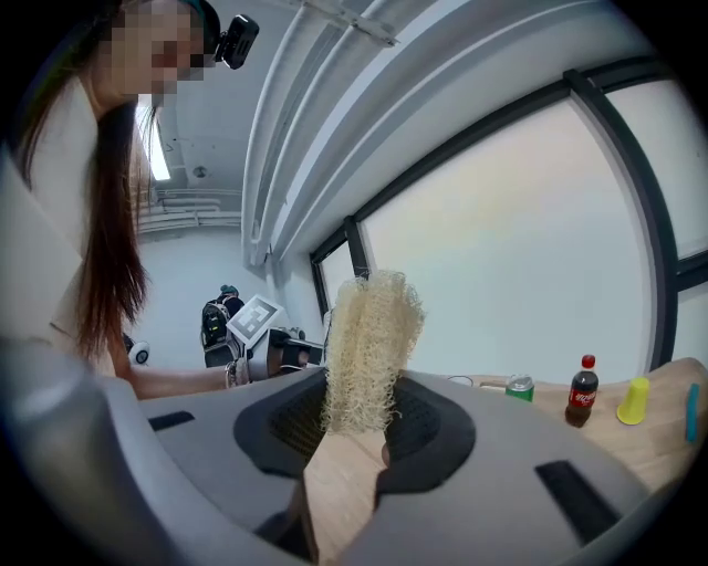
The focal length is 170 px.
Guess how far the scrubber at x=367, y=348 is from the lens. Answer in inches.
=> 3.5 inches
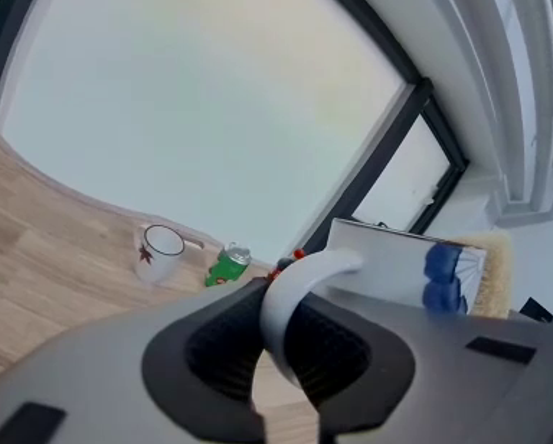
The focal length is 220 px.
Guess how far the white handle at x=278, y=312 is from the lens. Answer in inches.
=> 3.9 inches
